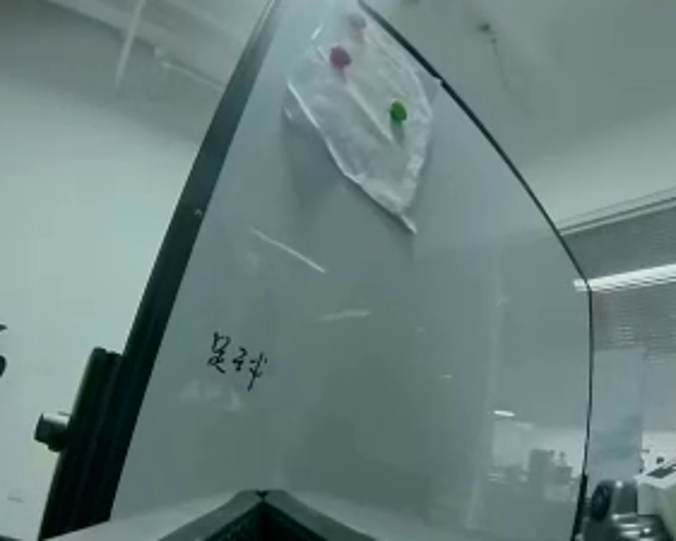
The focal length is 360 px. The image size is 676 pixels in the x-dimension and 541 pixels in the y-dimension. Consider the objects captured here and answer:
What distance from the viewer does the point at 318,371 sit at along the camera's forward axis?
29.9cm

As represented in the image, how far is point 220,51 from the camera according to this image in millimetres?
2345

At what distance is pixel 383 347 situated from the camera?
360 mm

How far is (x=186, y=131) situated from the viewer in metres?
2.348

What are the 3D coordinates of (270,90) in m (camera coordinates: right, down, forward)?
(-0.059, -0.173, 0.328)

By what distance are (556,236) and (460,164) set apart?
1.652 feet

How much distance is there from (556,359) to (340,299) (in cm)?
67.9

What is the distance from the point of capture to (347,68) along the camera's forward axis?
42.0cm

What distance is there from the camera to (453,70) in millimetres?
2525

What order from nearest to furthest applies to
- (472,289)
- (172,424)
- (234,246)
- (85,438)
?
(85,438), (172,424), (234,246), (472,289)

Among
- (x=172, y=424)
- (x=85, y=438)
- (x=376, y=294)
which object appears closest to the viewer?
(x=85, y=438)

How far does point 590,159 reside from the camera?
214.8 cm

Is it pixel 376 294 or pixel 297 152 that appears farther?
pixel 376 294

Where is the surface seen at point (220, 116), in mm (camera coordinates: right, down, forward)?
(-94, -131, 284)

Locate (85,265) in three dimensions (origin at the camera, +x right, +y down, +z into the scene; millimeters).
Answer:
(-1408, -59, 1737)

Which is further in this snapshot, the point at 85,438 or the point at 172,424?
the point at 172,424

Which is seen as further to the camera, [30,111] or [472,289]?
[30,111]

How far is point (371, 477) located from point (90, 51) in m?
2.919

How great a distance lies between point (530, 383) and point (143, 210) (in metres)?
2.172

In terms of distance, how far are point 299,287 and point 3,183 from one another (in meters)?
2.220

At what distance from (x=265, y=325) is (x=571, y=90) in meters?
3.002

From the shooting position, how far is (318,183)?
1.122 ft

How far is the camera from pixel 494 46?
2.325m
